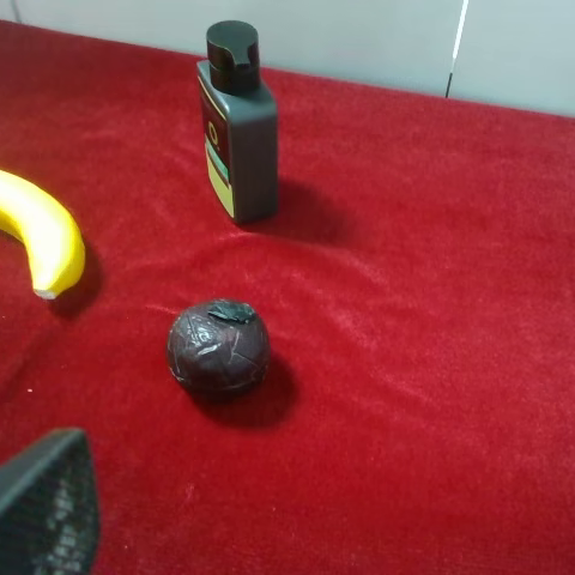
the dark ball side-to-side offset ... 7.3 cm to the left
the banana horizontal side vs hand ... Left
the dark ball distance along gripper axis ... 25.3 cm
the banana z-depth ... 47.7 cm
